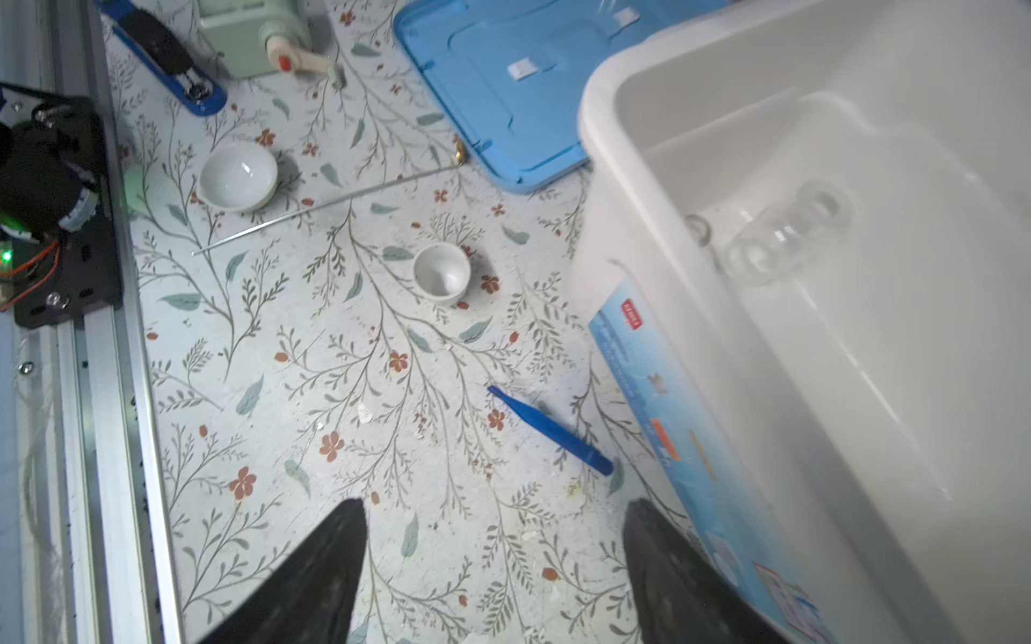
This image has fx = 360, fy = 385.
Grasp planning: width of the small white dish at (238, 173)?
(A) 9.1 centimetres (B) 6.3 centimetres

B

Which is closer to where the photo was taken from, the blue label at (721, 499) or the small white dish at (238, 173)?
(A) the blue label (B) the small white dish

A

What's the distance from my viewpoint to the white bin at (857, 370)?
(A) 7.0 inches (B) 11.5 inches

B

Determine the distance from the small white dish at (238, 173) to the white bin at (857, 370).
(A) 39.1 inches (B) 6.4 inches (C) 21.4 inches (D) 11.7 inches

C

